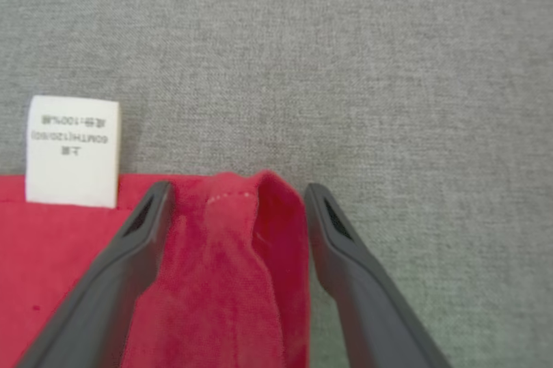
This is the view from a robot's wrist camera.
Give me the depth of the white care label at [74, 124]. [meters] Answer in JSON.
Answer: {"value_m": 0.099}
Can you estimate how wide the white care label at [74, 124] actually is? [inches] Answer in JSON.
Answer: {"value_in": 1.1}
